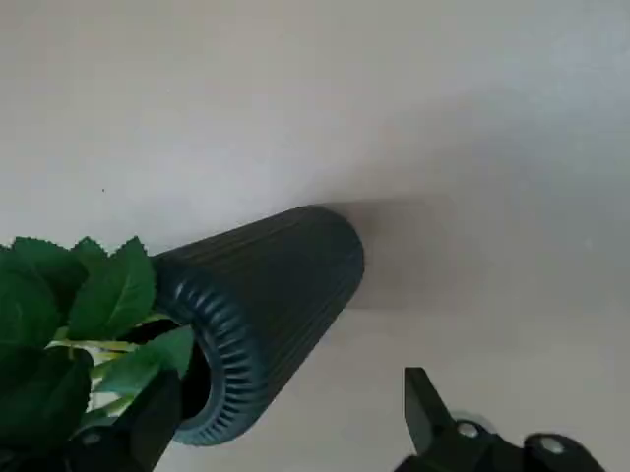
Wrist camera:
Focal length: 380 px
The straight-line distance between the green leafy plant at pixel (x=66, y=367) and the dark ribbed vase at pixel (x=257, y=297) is 7.2 cm.
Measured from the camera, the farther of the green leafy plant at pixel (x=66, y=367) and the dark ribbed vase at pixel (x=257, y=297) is the dark ribbed vase.
